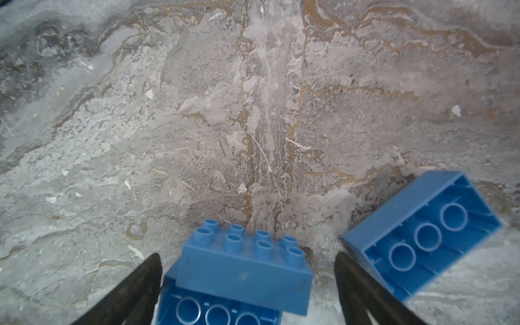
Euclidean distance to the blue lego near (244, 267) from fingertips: 0.7 centimeters
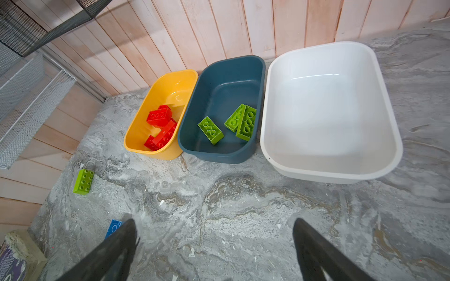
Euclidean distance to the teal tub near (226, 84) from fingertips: 40.0 centimeters
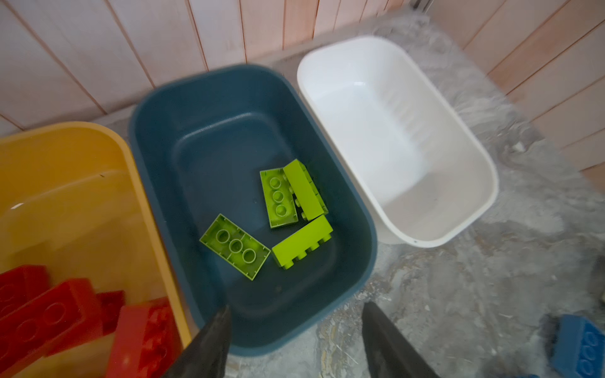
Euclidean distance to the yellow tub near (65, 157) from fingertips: 24.9 centimeters
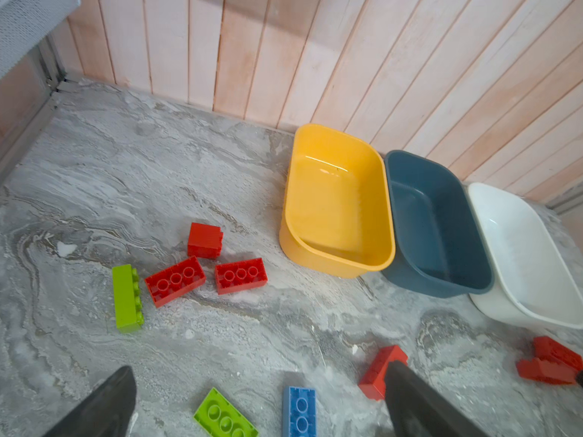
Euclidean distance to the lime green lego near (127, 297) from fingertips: 22.6 centimeters
